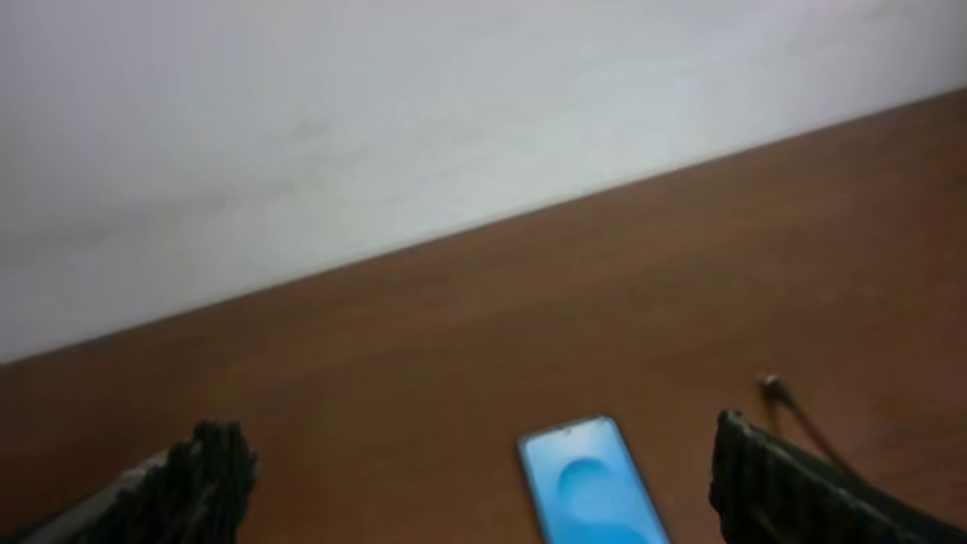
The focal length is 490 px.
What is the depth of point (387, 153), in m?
0.522
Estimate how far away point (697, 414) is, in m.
0.381
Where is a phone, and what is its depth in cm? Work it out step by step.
Position in the image: (596, 508)
Endpoints: (537, 506), (637, 477)
Apparent size = sqrt((637 - 537)^2 + (506 - 477)^2) = 104 px
True size: about 7.4 cm
Depth = focal length * true size / apparent size = 490 * 7.4 / 104 = 34.9 cm
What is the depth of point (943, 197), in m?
0.510
